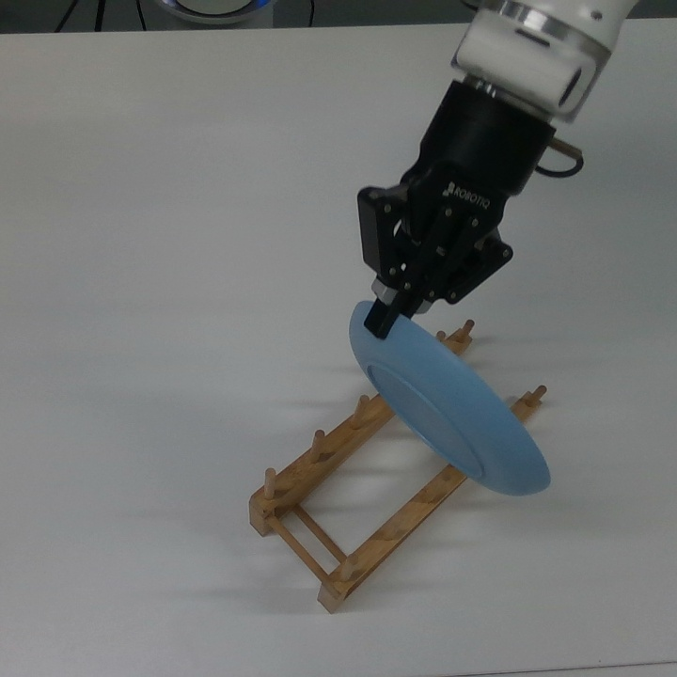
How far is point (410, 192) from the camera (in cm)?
53.9
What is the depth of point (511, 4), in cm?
49.9
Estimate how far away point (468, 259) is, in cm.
59.5
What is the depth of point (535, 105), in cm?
51.8
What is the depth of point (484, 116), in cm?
51.5
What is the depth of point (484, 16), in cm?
46.6
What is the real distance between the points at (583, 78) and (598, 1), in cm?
4.3
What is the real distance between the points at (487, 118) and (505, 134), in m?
0.01
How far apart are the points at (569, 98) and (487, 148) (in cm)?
5.4
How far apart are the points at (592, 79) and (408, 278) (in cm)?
16.7
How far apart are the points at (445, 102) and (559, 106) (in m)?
0.07
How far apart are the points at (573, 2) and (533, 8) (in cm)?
2.2
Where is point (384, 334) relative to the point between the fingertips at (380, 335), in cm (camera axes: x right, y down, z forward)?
0.1, -0.1, -1.4
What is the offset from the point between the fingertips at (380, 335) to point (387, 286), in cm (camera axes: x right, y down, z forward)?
0.3, -3.3, -2.1
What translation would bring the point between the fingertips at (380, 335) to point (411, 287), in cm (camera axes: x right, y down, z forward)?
1.8, -3.3, -2.6
